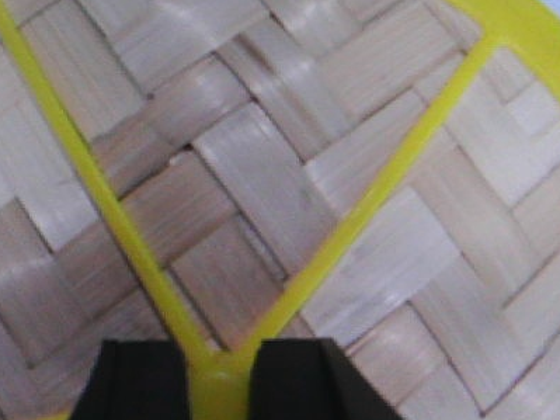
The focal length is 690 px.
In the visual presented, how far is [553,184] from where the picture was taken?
5.70 inches

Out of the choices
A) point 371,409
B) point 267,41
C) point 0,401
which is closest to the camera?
point 371,409

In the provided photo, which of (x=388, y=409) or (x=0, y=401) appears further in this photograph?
(x=0, y=401)

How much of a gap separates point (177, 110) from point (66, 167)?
0.023 m

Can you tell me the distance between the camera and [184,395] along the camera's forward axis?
98 mm

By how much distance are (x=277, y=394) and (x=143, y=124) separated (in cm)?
5.7

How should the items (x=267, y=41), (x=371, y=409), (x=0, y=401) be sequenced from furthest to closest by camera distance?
(x=267, y=41) → (x=0, y=401) → (x=371, y=409)

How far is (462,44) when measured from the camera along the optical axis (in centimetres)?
14.7

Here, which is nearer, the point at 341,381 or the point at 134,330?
the point at 341,381

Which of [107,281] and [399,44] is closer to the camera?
[107,281]

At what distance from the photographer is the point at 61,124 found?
5.00 inches

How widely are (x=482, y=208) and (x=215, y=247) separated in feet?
0.172

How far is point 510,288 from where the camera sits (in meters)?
0.136

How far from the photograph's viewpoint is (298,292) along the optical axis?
4.96 inches

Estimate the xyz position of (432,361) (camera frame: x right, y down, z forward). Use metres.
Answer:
(0.028, 0.028, 0.130)

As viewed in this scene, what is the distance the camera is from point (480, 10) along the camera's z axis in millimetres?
150

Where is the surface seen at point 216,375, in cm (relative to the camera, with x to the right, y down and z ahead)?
(-1.1, 2.8, 11.7)

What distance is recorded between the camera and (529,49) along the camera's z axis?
0.493ft

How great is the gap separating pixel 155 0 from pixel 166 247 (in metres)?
0.051

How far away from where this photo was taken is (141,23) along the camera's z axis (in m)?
0.135

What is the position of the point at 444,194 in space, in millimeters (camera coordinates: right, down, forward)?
(31, -3, 137)

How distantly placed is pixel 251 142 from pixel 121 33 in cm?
3.4

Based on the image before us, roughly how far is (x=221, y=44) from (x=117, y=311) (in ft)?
0.182
